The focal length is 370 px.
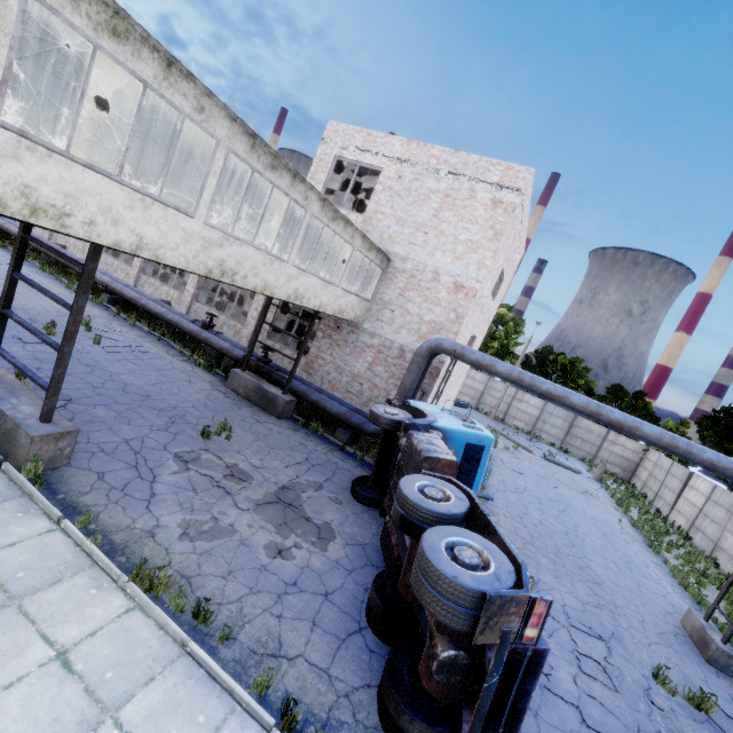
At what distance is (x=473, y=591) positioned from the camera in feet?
14.2

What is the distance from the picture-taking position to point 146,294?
64.5ft

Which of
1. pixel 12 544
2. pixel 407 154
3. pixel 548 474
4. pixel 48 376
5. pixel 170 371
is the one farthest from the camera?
pixel 548 474

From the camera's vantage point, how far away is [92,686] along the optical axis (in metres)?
4.25

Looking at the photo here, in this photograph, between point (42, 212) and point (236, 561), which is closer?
point (42, 212)

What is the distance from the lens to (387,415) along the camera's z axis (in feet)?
33.8

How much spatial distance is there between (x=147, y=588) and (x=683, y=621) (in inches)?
603

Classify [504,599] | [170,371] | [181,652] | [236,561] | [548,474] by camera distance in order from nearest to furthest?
[504,599], [181,652], [236,561], [170,371], [548,474]

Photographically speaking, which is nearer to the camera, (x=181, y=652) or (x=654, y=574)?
(x=181, y=652)

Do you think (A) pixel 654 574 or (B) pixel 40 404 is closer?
(B) pixel 40 404

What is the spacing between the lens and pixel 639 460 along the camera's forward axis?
33406mm

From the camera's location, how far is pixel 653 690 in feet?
26.7

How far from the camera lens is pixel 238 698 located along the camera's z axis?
467 centimetres

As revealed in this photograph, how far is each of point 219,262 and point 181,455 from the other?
4.88 metres

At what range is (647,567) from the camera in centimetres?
1516

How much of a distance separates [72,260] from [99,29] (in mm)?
3613

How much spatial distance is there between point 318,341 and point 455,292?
6528 mm

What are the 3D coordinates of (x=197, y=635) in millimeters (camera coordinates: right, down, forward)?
(-2434, 3870, 5281)

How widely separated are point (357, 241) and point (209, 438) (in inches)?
317

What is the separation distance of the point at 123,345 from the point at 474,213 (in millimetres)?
14976

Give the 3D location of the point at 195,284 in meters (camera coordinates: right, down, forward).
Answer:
(-9.21, -4.41, 19.72)

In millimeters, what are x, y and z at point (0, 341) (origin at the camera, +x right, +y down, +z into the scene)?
(-7672, -516, 7684)

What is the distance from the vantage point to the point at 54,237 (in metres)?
24.5
